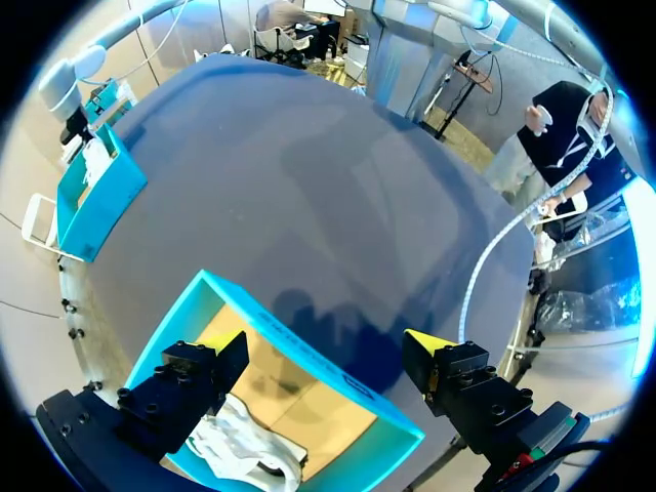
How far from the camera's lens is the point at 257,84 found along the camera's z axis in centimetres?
55.4

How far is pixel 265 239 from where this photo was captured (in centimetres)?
39.9

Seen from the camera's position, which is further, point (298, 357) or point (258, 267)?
point (258, 267)

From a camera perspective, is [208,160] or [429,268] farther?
[208,160]

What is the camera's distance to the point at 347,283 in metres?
0.388

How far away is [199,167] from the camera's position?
1.436ft

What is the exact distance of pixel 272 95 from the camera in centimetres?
53.3

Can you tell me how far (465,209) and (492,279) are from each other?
0.623 ft

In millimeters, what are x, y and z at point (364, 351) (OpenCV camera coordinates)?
(68, 179, 354)

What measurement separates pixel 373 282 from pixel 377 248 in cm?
6.7

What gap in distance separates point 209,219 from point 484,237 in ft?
2.129

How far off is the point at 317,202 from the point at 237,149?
0.253 metres

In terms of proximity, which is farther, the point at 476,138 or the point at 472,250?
the point at 476,138

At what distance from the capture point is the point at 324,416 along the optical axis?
30.7 centimetres

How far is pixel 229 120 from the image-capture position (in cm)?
49.1

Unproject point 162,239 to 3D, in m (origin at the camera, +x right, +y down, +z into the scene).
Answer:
(-0.362, -0.026, 0.379)

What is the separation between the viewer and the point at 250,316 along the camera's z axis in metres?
0.228

